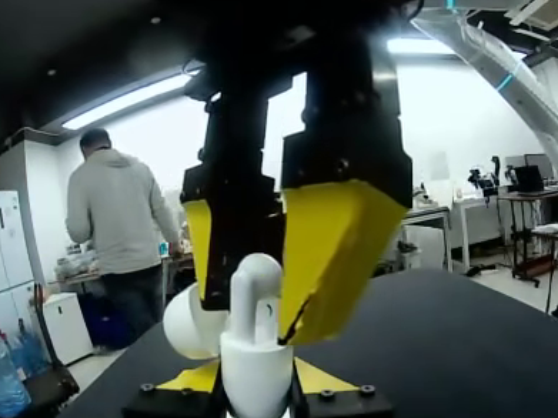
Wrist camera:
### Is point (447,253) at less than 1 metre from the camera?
nope

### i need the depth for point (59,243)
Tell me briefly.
Its depth is about 2.99 metres.

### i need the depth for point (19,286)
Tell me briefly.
Roughly 2.24 metres.

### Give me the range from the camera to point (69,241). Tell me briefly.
About 3.18 metres from the camera.

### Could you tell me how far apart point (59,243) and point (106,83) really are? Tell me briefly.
Looks like 2.01 metres.

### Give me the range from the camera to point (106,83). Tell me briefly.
Approximately 2.81 metres.

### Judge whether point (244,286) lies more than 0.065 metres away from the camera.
yep

